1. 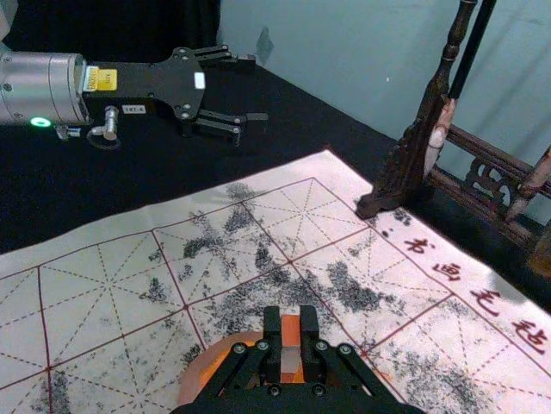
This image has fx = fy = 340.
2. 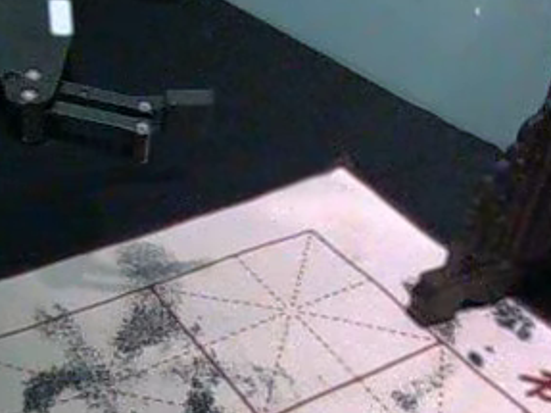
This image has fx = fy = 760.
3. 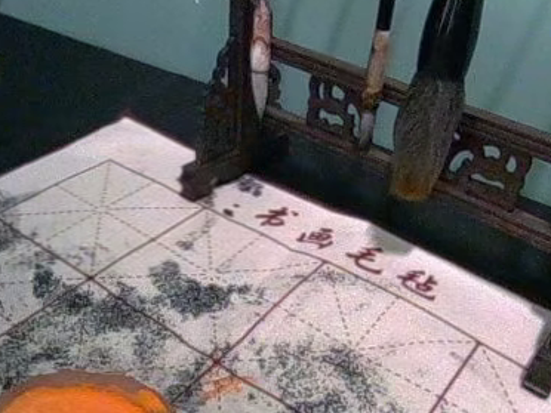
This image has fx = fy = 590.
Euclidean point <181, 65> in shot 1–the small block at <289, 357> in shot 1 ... 251 mm
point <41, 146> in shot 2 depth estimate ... 471 mm
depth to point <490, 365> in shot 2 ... 337 mm
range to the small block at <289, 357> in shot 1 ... 160 mm
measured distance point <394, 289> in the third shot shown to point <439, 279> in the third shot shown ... 31 mm
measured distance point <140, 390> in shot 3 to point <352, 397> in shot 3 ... 99 mm
